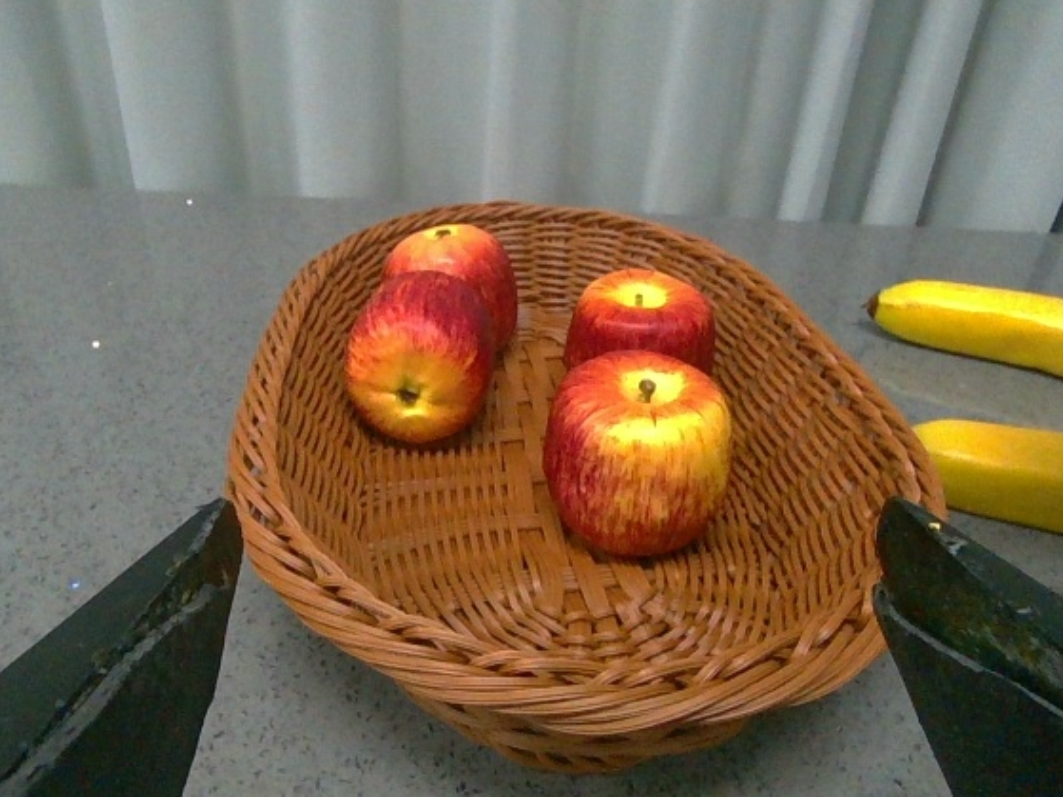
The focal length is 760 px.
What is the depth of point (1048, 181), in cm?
63.2
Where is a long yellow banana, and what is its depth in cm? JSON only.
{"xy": [1005, 326], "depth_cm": 43.4}
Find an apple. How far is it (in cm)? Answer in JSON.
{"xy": [637, 444], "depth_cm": 25.1}
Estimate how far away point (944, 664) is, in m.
0.085
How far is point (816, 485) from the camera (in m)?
0.281
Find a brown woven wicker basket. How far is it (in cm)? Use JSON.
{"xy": [489, 607], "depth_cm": 25.9}
